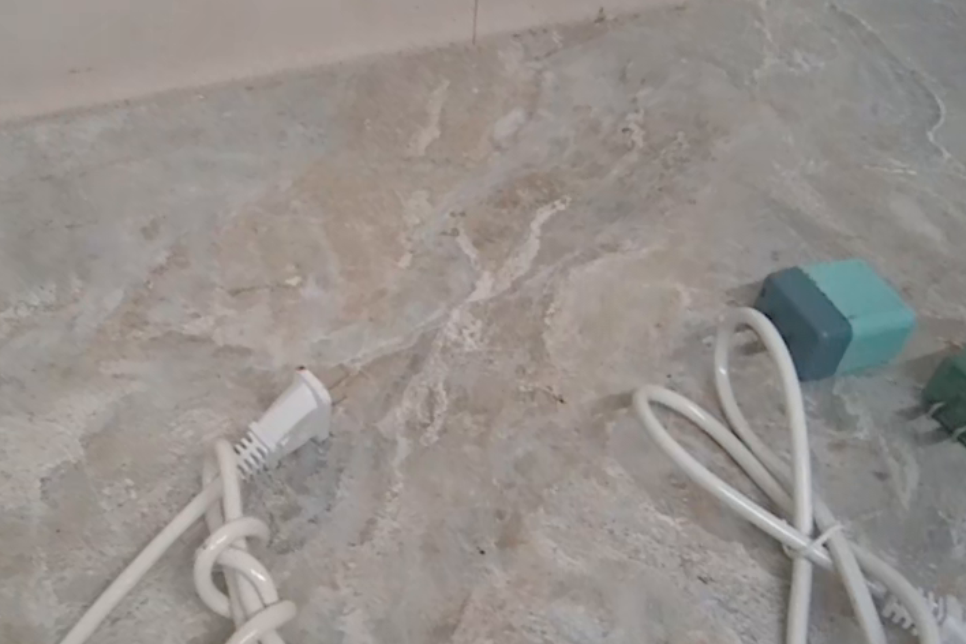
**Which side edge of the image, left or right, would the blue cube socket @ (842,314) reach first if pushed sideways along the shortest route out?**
Right.

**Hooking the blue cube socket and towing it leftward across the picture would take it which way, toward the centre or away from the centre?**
Toward the centre.

